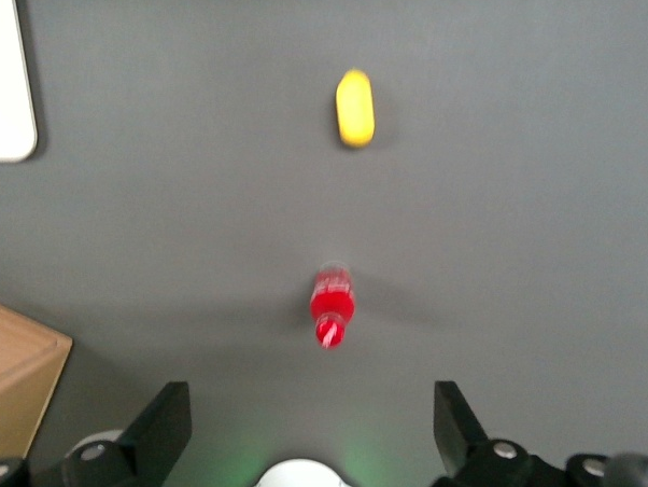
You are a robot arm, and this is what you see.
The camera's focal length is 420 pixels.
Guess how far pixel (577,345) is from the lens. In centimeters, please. Approx. 60.2 centimeters
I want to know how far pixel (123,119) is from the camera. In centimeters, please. Approx. 55.4 centimeters
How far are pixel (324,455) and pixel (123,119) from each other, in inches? Approx. 22.5 inches
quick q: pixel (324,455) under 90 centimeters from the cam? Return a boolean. True
